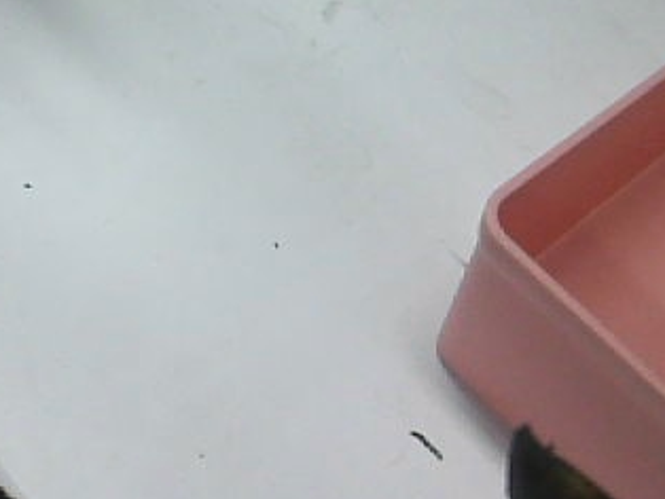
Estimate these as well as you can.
1. What distance separates the spot at 314,335 from the camera?
a. 178.7 centimetres
b. 20.3 centimetres
c. 41.9 centimetres
d. 86.6 centimetres
c
2. How far back from the lens is the spot at 140,185?
a. 22.1 centimetres
b. 43.8 centimetres
b
3. Depth to the spot at 145,83, please.
a. 306.2 centimetres
b. 46.4 centimetres
c. 163.3 centimetres
d. 87.0 centimetres
b
4. Camera-wise, the spot at 92,3 or the spot at 145,396, which is closer?
a. the spot at 92,3
b. the spot at 145,396
b
5. What's the z-distance of the spot at 602,278 from the camera?
a. 45.0 centimetres
b. 156.0 centimetres
c. 83.8 centimetres
a
